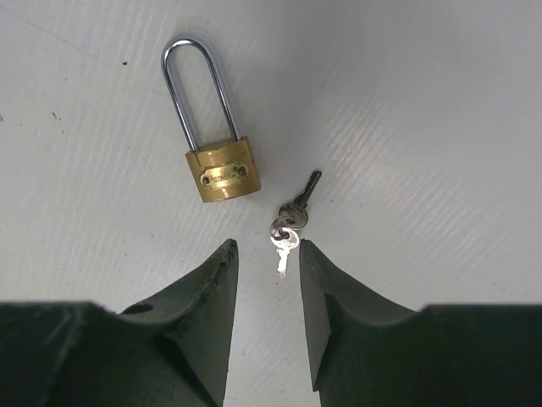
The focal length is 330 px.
Q: Say the depth of the spot at <513, 71>. (in inches) Round it. Digits only.
A: 6
Q: How far does the spot at <413, 186> lie from the point of view of this shot, in inches? Round it. Digits only.
A: 6
Q: What depth does the camera see the spot at <314, 119> at, in inches? Round it. Digits only.
A: 6
